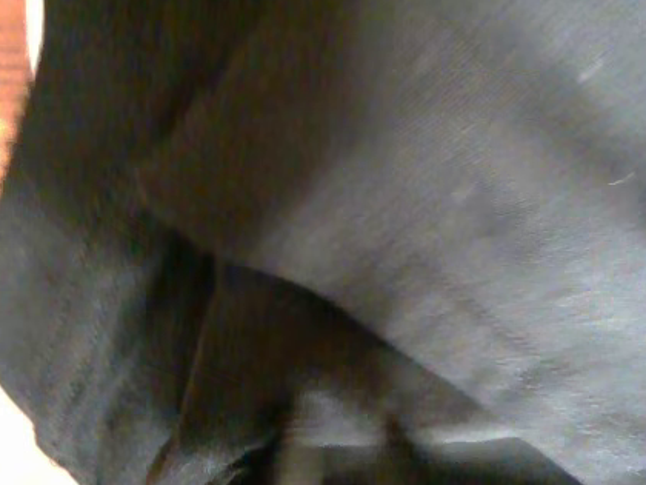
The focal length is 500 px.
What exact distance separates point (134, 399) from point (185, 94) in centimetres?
6.7

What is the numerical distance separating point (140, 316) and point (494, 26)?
0.283 ft

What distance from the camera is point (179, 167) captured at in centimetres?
9.3

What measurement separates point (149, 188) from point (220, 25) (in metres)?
0.032

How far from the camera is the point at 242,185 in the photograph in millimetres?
93

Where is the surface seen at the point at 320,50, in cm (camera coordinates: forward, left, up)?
(8.2, 0.0, 3.1)

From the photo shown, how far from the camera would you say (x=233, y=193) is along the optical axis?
0.093 meters

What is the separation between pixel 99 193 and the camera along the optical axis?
97 mm

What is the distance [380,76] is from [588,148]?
0.043 m

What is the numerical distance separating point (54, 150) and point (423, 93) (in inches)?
2.74

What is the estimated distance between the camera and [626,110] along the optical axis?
3.56 inches

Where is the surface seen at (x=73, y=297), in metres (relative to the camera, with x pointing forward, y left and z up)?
(0.107, 0.053, -0.012)

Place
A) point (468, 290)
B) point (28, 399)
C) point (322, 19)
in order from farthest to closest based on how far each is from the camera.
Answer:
1. point (28, 399)
2. point (468, 290)
3. point (322, 19)

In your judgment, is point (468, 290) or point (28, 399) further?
point (28, 399)

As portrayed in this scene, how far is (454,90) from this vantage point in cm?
8.5

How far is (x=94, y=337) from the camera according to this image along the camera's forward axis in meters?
0.109

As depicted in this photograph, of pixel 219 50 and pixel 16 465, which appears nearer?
pixel 219 50

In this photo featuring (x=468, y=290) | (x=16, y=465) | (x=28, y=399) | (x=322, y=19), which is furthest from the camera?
(x=16, y=465)

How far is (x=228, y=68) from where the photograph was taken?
0.086 metres

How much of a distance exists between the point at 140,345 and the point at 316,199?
5.0 centimetres

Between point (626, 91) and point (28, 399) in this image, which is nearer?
point (626, 91)

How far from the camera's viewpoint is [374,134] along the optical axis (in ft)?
0.286

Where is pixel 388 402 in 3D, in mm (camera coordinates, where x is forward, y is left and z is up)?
(103, -14, -33)
